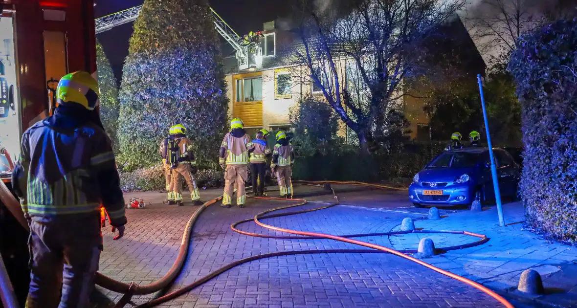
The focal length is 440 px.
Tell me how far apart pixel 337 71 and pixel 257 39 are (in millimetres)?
9606

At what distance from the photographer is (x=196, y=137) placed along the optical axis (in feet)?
47.7

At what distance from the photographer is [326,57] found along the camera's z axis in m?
16.6

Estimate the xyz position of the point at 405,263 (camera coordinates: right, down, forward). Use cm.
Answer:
(152, 142, 571)

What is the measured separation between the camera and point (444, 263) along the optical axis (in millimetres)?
5656

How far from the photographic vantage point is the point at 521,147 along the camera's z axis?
19000mm

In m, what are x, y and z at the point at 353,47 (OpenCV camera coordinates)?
(2.41, -3.94, 16.17)

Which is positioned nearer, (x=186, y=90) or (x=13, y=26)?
(x=13, y=26)

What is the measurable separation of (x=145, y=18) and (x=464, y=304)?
13.2 m

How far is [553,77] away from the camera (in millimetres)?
6176

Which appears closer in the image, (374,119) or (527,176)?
(527,176)

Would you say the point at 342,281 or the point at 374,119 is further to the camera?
the point at 374,119

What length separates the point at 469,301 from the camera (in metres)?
4.34

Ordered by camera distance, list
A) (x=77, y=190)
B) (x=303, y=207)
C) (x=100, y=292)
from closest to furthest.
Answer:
(x=77, y=190) → (x=100, y=292) → (x=303, y=207)

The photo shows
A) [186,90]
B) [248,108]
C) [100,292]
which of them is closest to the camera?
[100,292]

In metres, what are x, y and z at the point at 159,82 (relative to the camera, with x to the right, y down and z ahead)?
(-4.25, -2.35, 14.41)

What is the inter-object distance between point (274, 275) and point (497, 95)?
59.7 ft

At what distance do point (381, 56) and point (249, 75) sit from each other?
11.7m

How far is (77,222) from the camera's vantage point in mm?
2916

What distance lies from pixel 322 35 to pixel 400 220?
937 centimetres

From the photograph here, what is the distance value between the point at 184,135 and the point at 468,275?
7.41 m

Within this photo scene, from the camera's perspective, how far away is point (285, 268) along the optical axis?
5461mm

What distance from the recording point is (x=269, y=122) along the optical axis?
25.2 m
